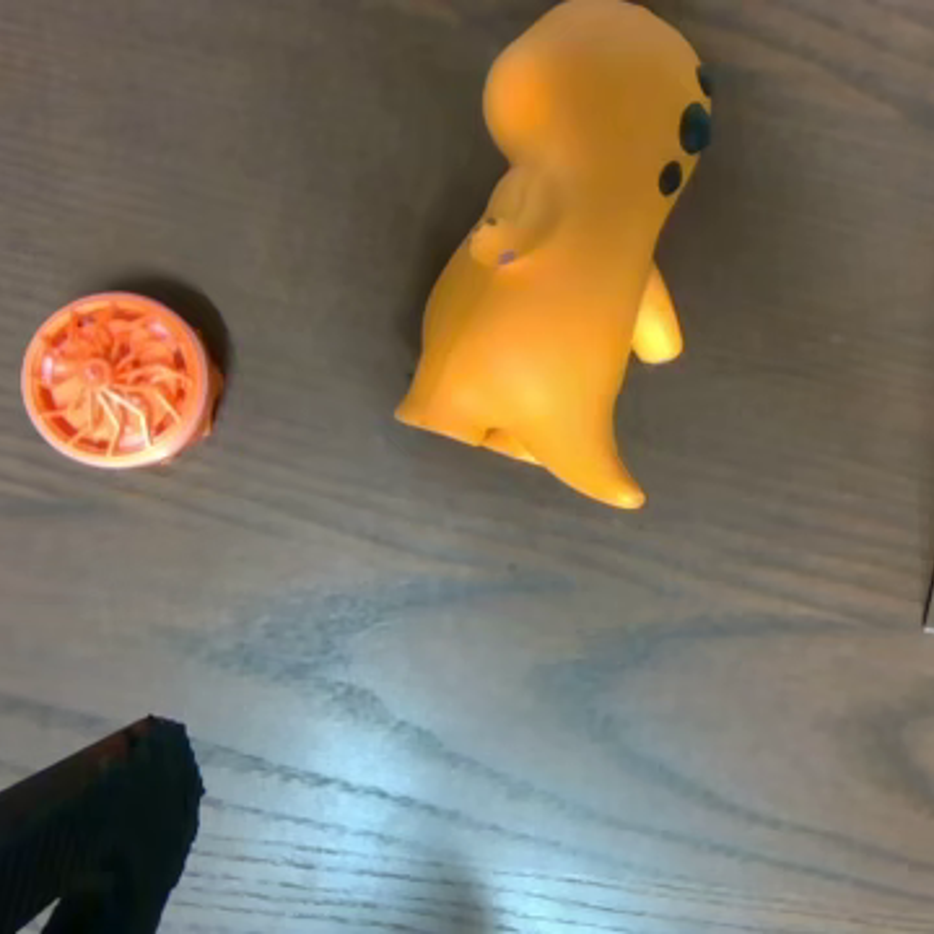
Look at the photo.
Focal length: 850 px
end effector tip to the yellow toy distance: 15 cm
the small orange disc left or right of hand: left
